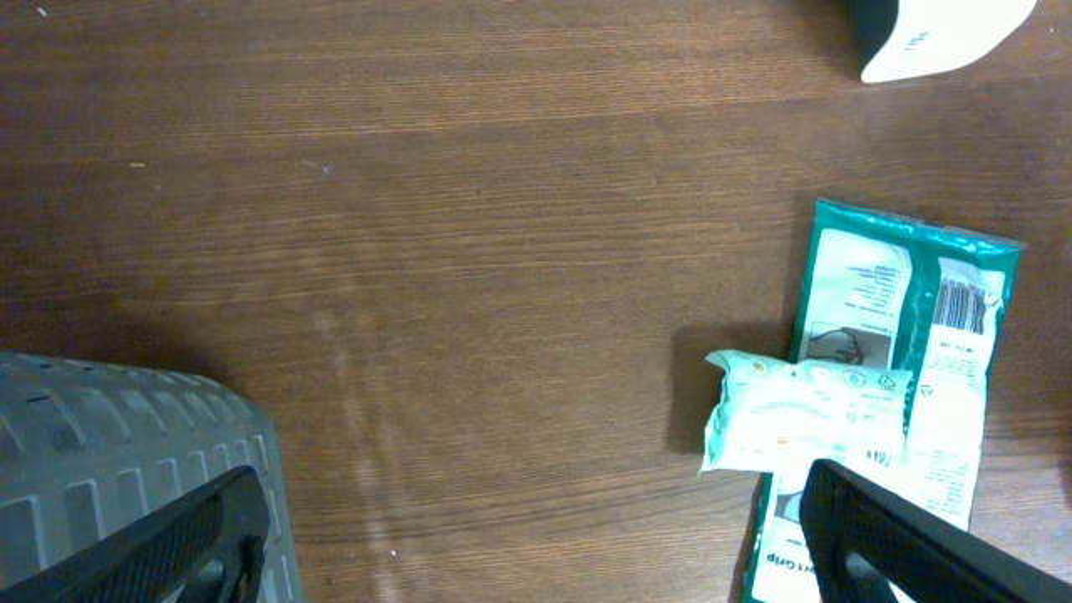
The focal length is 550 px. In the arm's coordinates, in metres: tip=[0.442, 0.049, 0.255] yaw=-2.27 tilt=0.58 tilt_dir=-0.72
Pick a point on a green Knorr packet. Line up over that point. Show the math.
Green Knorr packet: pixel (907, 287)
Going straight down, the gripper lands at: (530, 404)
Offset right in the picture: about 0.247 m
Offset up in the picture: about 0.079 m
Picture right, in the arm's axes = (cos(yaw), sin(yaw)) = (cos(-2.27), sin(-2.27)) = (-0.644, -0.765)
Picture up, in the arm's axes = (-sin(yaw), cos(yaw)) = (0.765, -0.644)
Move = offset right * picture right + offset up * picture up = 0.247 * (-0.644, -0.765) + 0.079 * (0.765, -0.644) = (-0.099, -0.240) m
New position = tip + move = (0.442, 0.049) + (-0.099, -0.240) = (0.343, -0.191) m
Distance to move = sqrt((-0.099)^2 + (-0.240)^2) = 0.260 m
Lined up to begin with (within 0.02 m)? 0.260 >= 0.02, so no
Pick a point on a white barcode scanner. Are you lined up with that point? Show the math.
White barcode scanner: pixel (925, 36)
Going straight down, the gripper lands at: (530, 404)
Offset right in the picture: about 0.246 m
Offset up in the picture: about 0.233 m
Picture right, in the arm's axes = (cos(yaw), sin(yaw)) = (cos(-2.27), sin(-2.27)) = (-0.644, -0.765)
Picture up, in the arm's axes = (-sin(yaw), cos(yaw)) = (0.765, -0.644)
Move = offset right * picture right + offset up * picture up = 0.246 * (-0.644, -0.765) + 0.233 * (0.765, -0.644) = (0.020, -0.338) m
New position = tip + move = (0.442, 0.049) + (0.020, -0.338) = (0.462, -0.289) m
Distance to move = sqrt(0.020^2 + (-0.338)^2) = 0.339 m
Lined up (within 0.02 m)? 0.339 >= 0.02, so no
